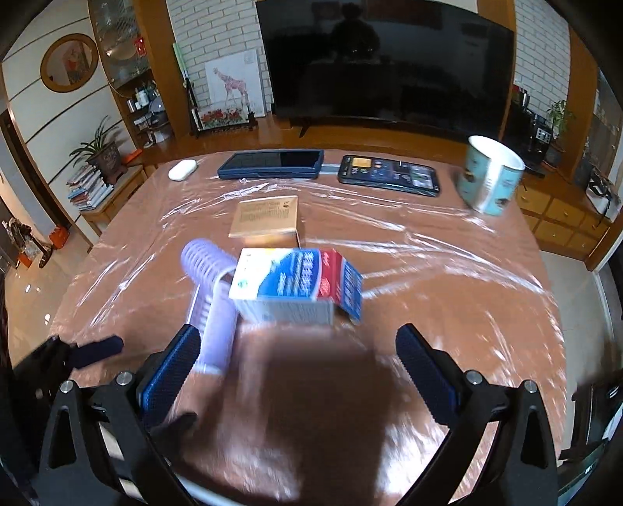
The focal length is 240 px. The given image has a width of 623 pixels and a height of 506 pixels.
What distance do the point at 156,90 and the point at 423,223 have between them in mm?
2023

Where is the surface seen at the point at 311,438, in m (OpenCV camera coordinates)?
(0.008, 0.128, 0.140)

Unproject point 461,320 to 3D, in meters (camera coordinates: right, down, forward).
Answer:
(0.145, 0.052, 0.175)

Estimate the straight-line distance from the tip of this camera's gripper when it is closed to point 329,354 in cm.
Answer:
6.5

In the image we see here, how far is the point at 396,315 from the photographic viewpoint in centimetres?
19.0

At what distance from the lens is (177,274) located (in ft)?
0.808

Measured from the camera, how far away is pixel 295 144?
1.037m

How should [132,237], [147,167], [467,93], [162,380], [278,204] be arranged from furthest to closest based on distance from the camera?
[147,167], [467,93], [132,237], [278,204], [162,380]

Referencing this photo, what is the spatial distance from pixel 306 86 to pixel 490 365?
123.8 cm

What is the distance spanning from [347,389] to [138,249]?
31.3cm

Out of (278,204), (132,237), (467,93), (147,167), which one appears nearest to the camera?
(278,204)

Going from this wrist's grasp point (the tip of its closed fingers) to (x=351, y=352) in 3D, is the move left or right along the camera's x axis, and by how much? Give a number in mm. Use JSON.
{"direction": "right", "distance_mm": 40}

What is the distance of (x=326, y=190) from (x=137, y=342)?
28.8cm

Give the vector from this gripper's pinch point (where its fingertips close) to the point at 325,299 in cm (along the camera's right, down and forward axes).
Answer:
(1.6, -1.2, 3.1)

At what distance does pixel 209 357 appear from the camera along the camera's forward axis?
156 millimetres

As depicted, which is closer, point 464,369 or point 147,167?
point 464,369

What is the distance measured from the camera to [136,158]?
4.696ft

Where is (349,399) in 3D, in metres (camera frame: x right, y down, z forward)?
(0.037, 0.102, 0.155)

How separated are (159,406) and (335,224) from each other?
0.236 metres

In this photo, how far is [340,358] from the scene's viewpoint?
0.176 m

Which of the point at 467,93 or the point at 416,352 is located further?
the point at 467,93

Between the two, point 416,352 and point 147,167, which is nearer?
point 416,352

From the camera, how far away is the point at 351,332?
18.7 centimetres

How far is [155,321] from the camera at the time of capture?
0.213 metres

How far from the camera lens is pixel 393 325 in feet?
0.609

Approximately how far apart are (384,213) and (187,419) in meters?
0.291

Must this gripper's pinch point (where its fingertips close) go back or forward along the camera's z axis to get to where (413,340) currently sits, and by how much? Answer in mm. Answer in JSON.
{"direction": "back", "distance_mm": 38}
